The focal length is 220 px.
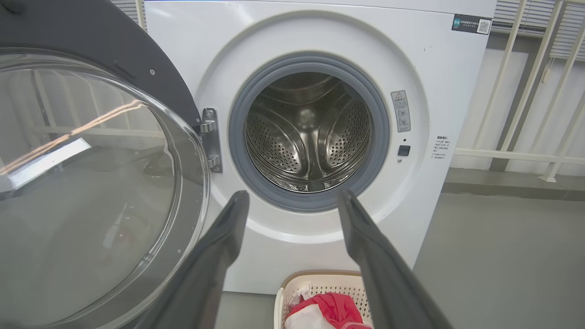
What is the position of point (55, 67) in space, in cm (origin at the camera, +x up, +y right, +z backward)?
(10.8, -23.9, -20.3)

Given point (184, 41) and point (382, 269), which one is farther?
point (184, 41)

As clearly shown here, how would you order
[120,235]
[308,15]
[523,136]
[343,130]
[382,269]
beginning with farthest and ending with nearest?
[523,136] → [343,130] → [308,15] → [120,235] → [382,269]

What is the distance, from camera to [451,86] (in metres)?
0.407

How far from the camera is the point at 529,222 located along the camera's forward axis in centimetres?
111.0

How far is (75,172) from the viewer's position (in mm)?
225

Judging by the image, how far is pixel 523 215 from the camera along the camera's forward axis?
3.823 ft

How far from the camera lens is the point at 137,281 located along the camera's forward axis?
0.320 meters

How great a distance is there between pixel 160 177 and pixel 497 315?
0.960 m

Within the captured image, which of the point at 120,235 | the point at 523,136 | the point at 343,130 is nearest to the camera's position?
the point at 120,235

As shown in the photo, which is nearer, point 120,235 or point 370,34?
point 120,235

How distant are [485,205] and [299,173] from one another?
1154 mm

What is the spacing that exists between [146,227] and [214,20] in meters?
0.370

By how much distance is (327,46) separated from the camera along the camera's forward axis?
40.6 centimetres

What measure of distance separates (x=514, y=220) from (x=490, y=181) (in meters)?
0.361

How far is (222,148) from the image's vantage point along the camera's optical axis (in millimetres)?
494

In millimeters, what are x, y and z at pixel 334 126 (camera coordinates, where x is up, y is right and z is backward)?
(185, 148, -835)

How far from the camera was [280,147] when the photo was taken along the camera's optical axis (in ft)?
2.904

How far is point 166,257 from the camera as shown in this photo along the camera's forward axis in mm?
348

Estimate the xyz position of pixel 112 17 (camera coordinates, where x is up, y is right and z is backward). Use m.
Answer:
(0.189, -0.218, -0.248)

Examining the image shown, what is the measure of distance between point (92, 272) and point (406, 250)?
24.24 inches

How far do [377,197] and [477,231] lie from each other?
33.74 inches

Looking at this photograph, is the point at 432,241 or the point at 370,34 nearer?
the point at 370,34
